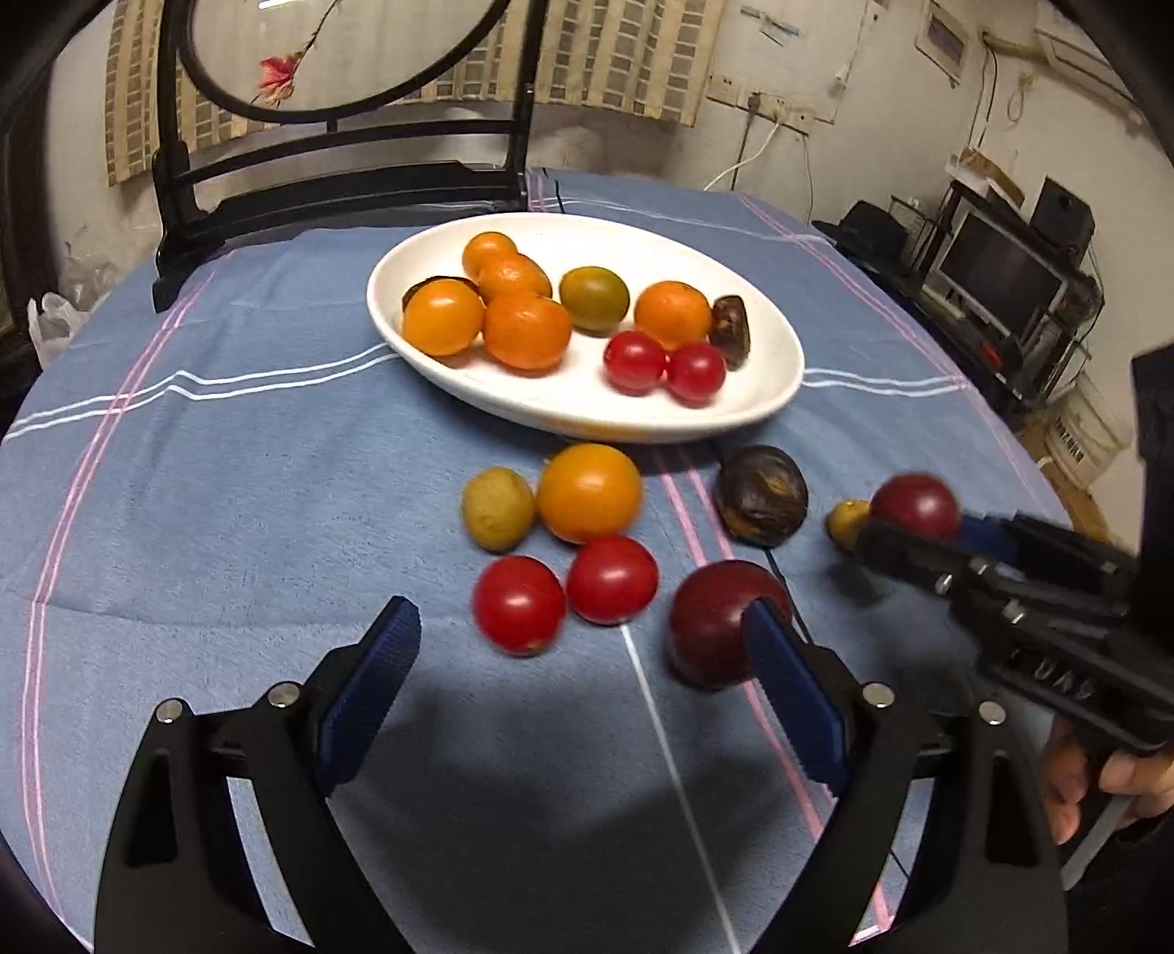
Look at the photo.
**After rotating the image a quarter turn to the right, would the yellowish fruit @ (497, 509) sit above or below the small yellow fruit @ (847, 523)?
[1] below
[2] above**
2

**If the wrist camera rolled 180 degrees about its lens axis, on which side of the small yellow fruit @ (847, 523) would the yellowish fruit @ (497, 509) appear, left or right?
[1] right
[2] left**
1

